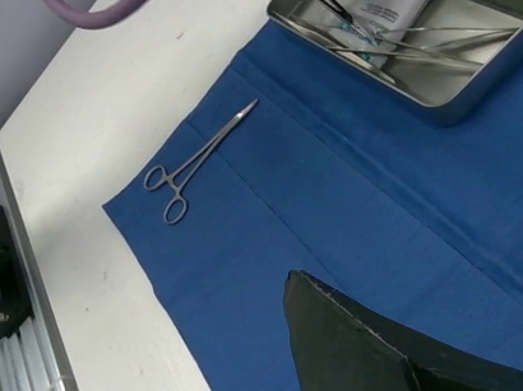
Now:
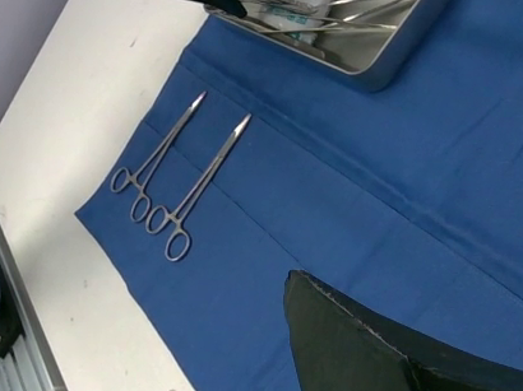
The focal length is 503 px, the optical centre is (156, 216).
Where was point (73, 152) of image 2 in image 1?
[104, 138]
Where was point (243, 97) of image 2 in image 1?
[299, 111]
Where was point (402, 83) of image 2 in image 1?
[476, 123]
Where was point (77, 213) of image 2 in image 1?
[104, 206]
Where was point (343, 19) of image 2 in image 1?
[419, 47]
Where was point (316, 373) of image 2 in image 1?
on the gripper
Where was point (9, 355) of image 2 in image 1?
[15, 336]
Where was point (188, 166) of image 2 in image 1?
[231, 172]
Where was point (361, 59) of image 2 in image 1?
[431, 90]
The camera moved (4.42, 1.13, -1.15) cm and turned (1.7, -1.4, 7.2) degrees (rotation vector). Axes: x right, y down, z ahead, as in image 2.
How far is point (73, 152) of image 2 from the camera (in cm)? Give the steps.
Match in image 1: (104, 138)
Lens distortion: small
With the camera's turn undone = (104, 138) rotated by (-1.7, 1.4, -7.2) degrees = (108, 160)
Parallax in x = 108 − 73 = 35 px
Pixels from centre = 108 − 156 = -48 px
Depth = (focal length × move right − pixels from centre × move ahead) ÷ parallax = (503 × 4.42 − (-48) × (-1.15)) ÷ 35 = (2223.26 − 55.2) ÷ 35 = 2168.06 ÷ 35 = 61.9 cm
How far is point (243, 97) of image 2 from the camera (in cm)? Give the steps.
Match in image 1: (299, 111)
Lens distortion: small
With the camera's turn undone = (299, 111) rotated by (-1.7, 1.4, -7.2) degrees = (298, 108)
Parallax in x = 298 − 243 = 55 px
Pixels from centre = 298 − 156 = 142 px
Depth = (focal length × move right − pixels from centre × move ahead) ÷ parallax = (503 × 4.42 − 142 × (-1.15)) ÷ 55 = (2223.26 − (-163.3)) ÷ 55 = 2386.56 ÷ 55 = 43.4 cm
